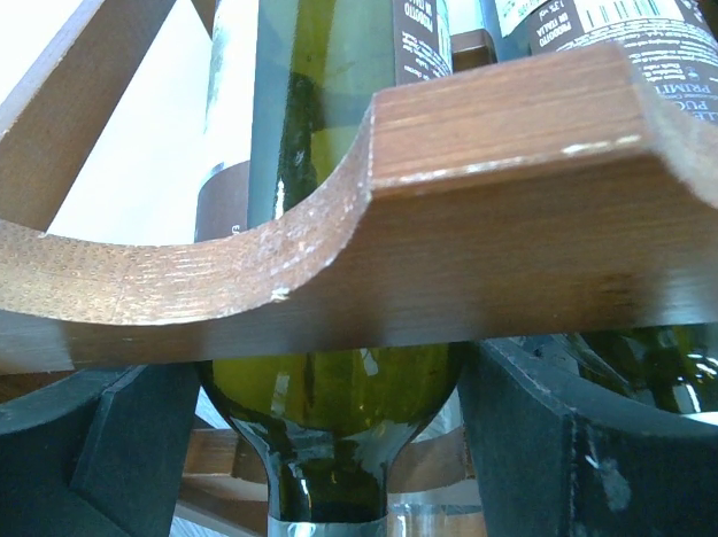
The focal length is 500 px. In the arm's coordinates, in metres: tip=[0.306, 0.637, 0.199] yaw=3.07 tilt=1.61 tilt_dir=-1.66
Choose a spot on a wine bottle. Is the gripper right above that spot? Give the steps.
Wine bottle: pixel (686, 367)
Going straight down, the gripper lands at: (327, 327)
Error right in the image: about 0.090 m
Error up in the image: about -0.025 m
Image right, in the arm's axes = (cos(yaw), sin(yaw)) = (cos(3.07), sin(3.07)) = (-0.997, 0.072)
Image up, in the arm's axes = (-sin(yaw), cos(yaw)) = (-0.072, -0.997)
Move = error right * image right + error up * image up = 0.090 * (-0.997, 0.072) + (-0.025) * (-0.072, -0.997) = (-0.088, 0.031) m
New position = tip + move = (0.306, 0.637) + (-0.088, 0.031) = (0.218, 0.668) m
Distance to move = sqrt((-0.088)^2 + 0.031^2) = 0.093 m
Lined up (within 0.02 m)? 0.093 >= 0.02, so no
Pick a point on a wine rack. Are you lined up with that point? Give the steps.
Wine rack: pixel (534, 207)
Going straight down, the gripper lands at: (327, 327)
Error right in the image: about 0.048 m
Error up in the image: about -0.051 m (measured parallel to the ground, though from here the point appears above the landing spot)
Image right, in the arm's axes = (cos(yaw), sin(yaw)) = (cos(3.07), sin(3.07)) = (-0.997, 0.072)
Image up, in the arm's axes = (-sin(yaw), cos(yaw)) = (-0.072, -0.997)
Move = error right * image right + error up * image up = 0.048 * (-0.997, 0.072) + (-0.051) * (-0.072, -0.997) = (-0.044, 0.054) m
New position = tip + move = (0.306, 0.637) + (-0.044, 0.054) = (0.262, 0.691) m
Distance to move = sqrt((-0.044)^2 + 0.054^2) = 0.070 m
Lined up (within 0.02 m)? 0.070 >= 0.02, so no
